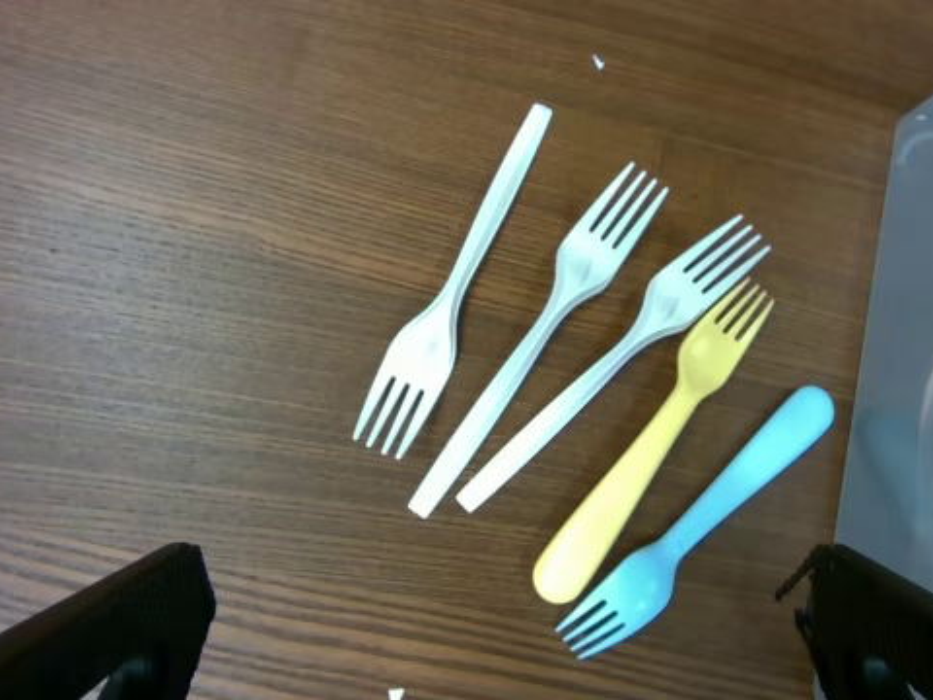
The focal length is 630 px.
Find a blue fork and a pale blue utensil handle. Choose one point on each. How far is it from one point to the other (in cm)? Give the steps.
Blue fork: at (630, 595), depth: about 24.8 cm
Pale blue utensil handle: at (797, 424), depth: about 27.6 cm
Gap across the image: about 10.2 cm
Depth gap = 27.6 - 24.8 = 2.8 cm
Total distance = sqrt(gap across the image^2 + depth gap^2) = sqrt(10.2^2 + 2.8^2) = 10.6 cm
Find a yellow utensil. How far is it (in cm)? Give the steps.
Position in the image: (725, 331)
Edge pixels: (547, 598), (755, 285)
Size in pixels = sqrt((755 - 547)^2 + (598 - 285)^2) = 376 px
True size: about 16.4 cm
Distance = focal length * true size / size in pixels = 630 * 16.4 / 376 = 27.5 cm
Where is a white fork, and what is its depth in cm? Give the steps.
Position in the image: (595, 249)
Edge pixels: (418, 512), (644, 174)
Size in pixels = sqrt((644 - 418)^2 + (512 - 174)^2) = 407 px
True size: about 17.7 cm
Distance = focal length * true size / size in pixels = 630 * 17.7 / 407 = 27.4 cm
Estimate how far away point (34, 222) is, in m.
0.239
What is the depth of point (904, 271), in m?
0.288
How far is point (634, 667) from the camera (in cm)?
25.6
